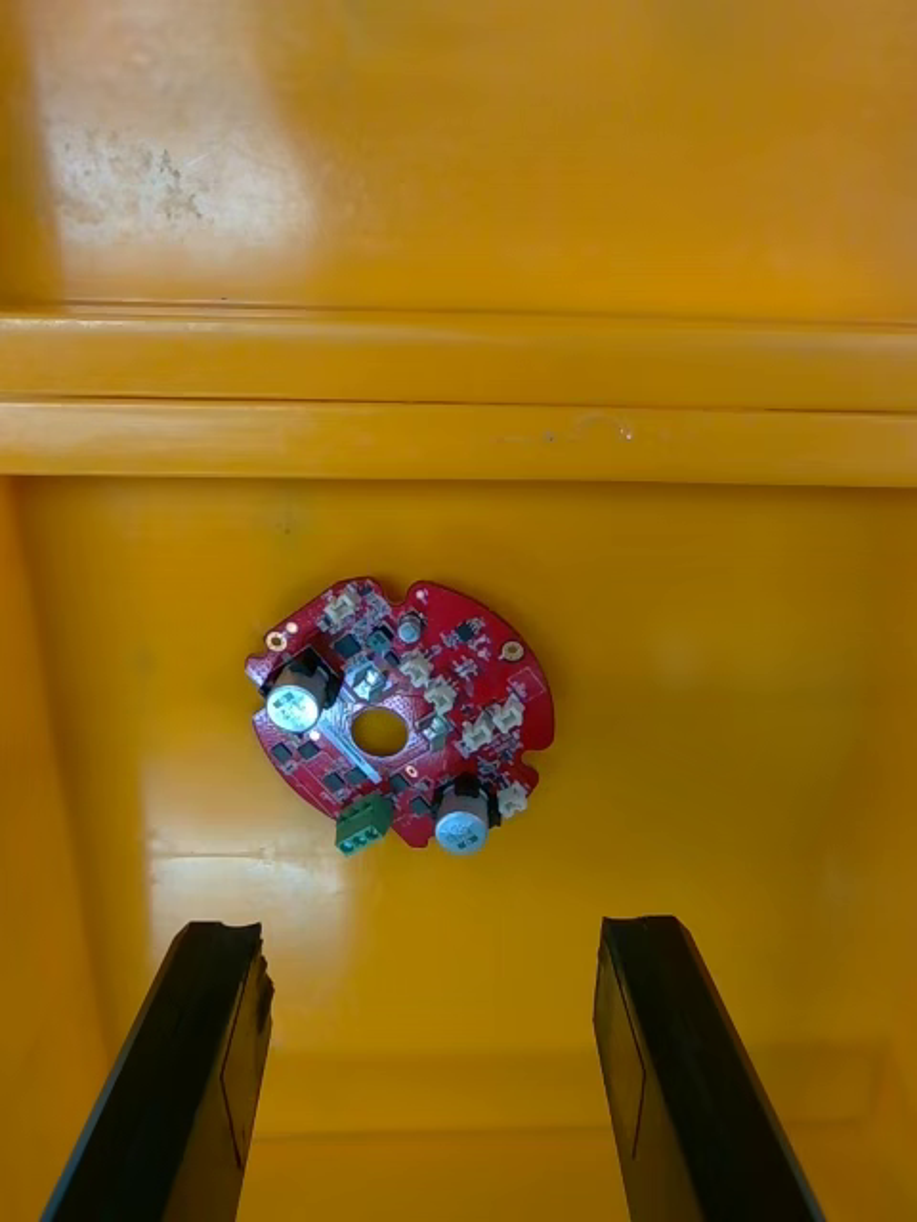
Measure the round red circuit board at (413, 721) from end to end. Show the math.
Physical span ≈ 9.0 cm
Edges: (312, 599), (497, 823)
Span in the image = √((497 − 312)² + (823 − 599)²) = 291 px
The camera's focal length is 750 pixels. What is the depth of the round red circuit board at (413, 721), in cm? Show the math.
Distance = focal length × physical span ÷ span in the image = 750 × 9.0 ÷ 291 = 23.2 cm
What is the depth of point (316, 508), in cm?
21.6
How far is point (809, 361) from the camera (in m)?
0.15
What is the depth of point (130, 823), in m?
0.25
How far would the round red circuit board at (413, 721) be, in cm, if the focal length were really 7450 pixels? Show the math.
Distance = focal length × physical span ÷ span in the image = 7450 × 9.0 ÷ 291 = 230.4 cm
